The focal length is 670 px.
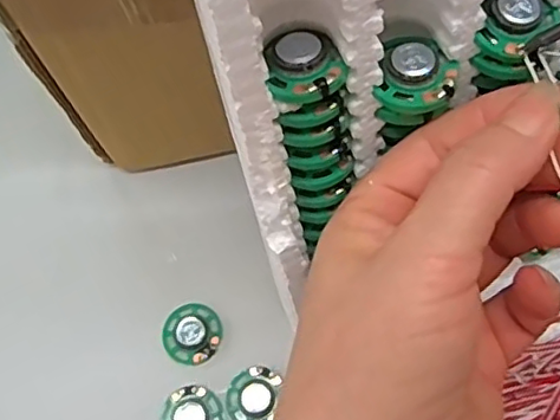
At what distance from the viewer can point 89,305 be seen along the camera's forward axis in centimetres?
35.9

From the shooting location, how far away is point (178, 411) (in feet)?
1.055

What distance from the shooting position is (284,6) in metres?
0.194

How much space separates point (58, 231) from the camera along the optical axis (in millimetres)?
365

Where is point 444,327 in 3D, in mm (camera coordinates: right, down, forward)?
(40, 28, 163)

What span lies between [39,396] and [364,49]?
24.6 cm

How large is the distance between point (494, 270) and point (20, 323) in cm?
23.8

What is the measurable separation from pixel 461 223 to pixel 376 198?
0.131 ft

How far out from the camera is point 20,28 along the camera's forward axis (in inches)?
9.68

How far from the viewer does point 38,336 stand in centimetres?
34.9

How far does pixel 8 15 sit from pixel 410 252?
16.6cm

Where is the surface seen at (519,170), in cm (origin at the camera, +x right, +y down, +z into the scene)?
(6.3, -1.0, 17.3)

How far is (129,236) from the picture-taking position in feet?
1.215

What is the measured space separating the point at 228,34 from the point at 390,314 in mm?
77

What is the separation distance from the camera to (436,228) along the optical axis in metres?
0.167

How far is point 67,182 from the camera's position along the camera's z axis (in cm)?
37.3

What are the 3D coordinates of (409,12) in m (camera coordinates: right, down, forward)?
(0.041, -0.062, 0.205)

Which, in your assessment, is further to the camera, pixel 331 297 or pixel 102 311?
pixel 102 311
